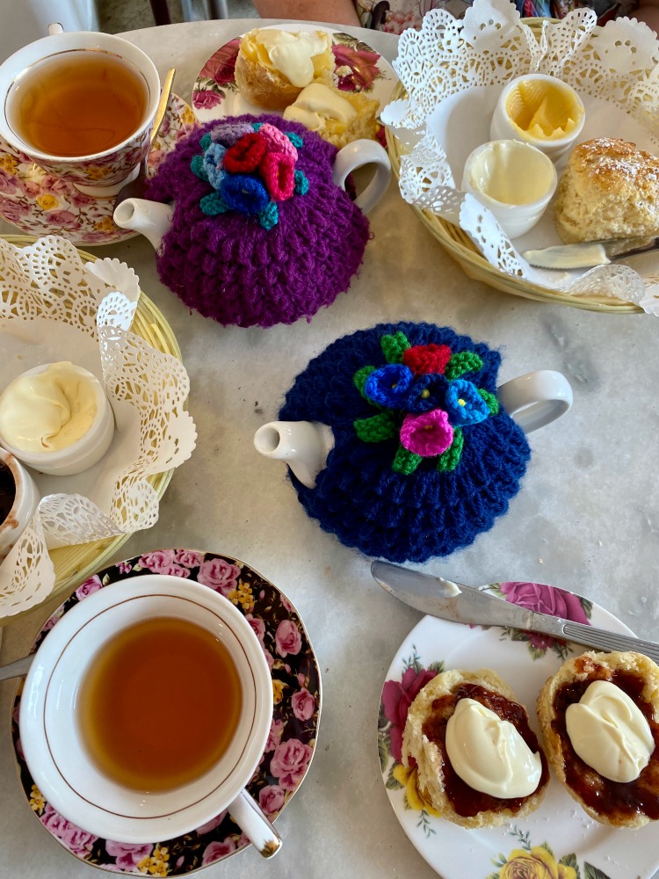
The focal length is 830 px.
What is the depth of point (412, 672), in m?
0.401
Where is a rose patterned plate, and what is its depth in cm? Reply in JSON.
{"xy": [280, 739], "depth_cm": 38.8}
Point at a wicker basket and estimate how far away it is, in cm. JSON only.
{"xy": [479, 261], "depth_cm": 44.8}
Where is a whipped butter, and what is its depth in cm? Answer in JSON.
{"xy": [490, 752], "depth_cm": 35.7}
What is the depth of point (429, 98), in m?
0.495
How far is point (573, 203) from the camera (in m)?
0.477
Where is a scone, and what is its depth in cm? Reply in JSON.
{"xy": [474, 750], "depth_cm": 35.9}
